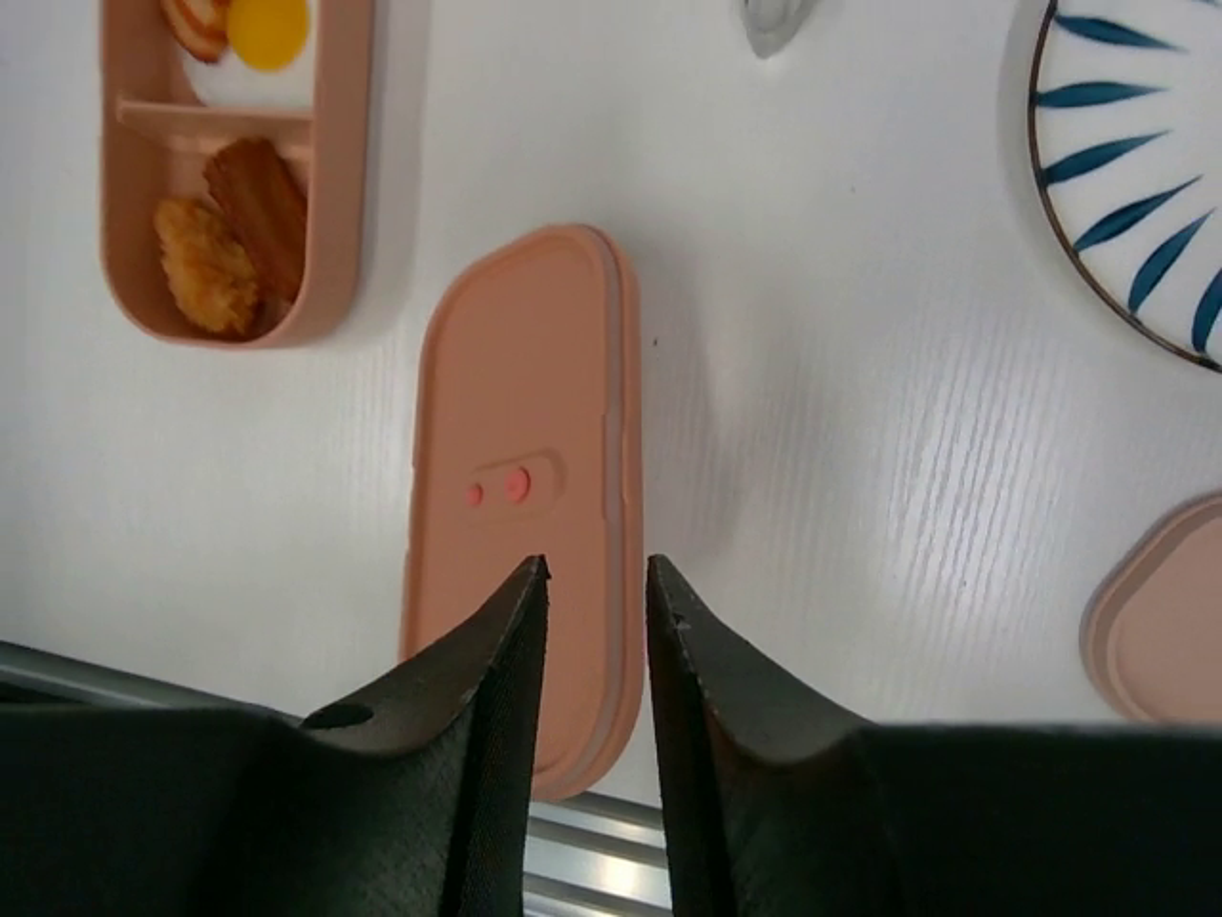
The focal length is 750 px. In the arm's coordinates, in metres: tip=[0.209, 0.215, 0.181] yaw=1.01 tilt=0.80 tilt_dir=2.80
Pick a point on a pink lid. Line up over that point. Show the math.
Pink lid: pixel (527, 409)
Going straight down, the gripper lands at: (650, 511)
Error right in the picture: about -0.046 m
Error up in the picture: about 0.029 m
Picture right, in the arm's axes = (cos(yaw), sin(yaw)) = (cos(1.01), sin(1.01)) = (0.532, 0.847)
Picture up, in the arm's axes = (-sin(yaw), cos(yaw)) = (-0.847, 0.532)
Move = error right * picture right + error up * picture up = -0.046 * (0.532, 0.847) + 0.029 * (-0.847, 0.532) = (-0.049, -0.024) m
New position = tip + move = (0.209, 0.215) + (-0.049, -0.024) = (0.160, 0.191) m
Length of the move = sqrt((-0.049)^2 + (-0.024)^2) = 0.055 m
Lined up before the move (within 0.02 m)? 0.055 >= 0.02, so no
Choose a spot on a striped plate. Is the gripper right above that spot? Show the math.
Striped plate: pixel (1127, 75)
Going straight down, the gripper lands at: (650, 511)
Error right in the picture: about 0.154 m
Error up in the picture: about 0.146 m
Picture right, in the arm's axes = (cos(yaw), sin(yaw)) = (cos(1.01), sin(1.01)) = (0.532, 0.847)
Picture up, in the arm's axes = (-sin(yaw), cos(yaw)) = (-0.847, 0.532)
Move = error right * picture right + error up * picture up = 0.154 * (0.532, 0.847) + 0.146 * (-0.847, 0.532) = (-0.042, 0.208) m
New position = tip + move = (0.209, 0.215) + (-0.042, 0.208) = (0.167, 0.423) m
Length of the move = sqrt((-0.042)^2 + 0.208^2) = 0.212 m
Lined up (within 0.02 m)? 0.212 >= 0.02, so no
